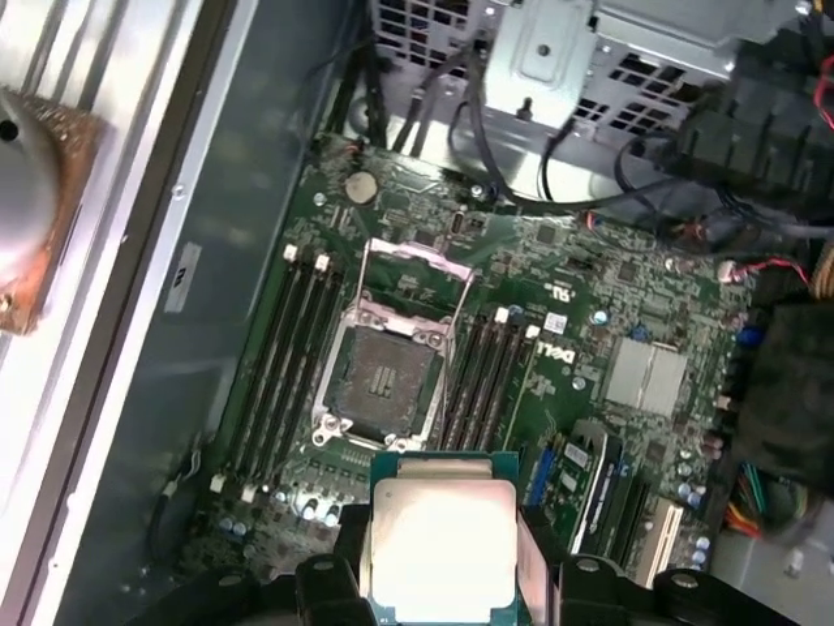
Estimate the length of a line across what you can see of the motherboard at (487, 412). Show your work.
Real size: about 30.7 cm
Edges: (245, 349), (707, 469)
Size in the image = sqrt((707 - 245)^2 + (469 - 349)^2) = 477 px
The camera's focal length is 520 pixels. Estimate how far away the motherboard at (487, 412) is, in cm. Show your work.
Distance from the camera = focal length * real size / size in the image = 520 * 30.7 / 477 = 33.5 cm
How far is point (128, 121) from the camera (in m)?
0.353
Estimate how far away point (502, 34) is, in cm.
25.5
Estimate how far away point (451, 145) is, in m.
0.349
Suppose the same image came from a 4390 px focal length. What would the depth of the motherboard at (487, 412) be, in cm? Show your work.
Distance from the camera = focal length * real size / size in the image = 4390 * 30.7 / 477 = 282.5 cm
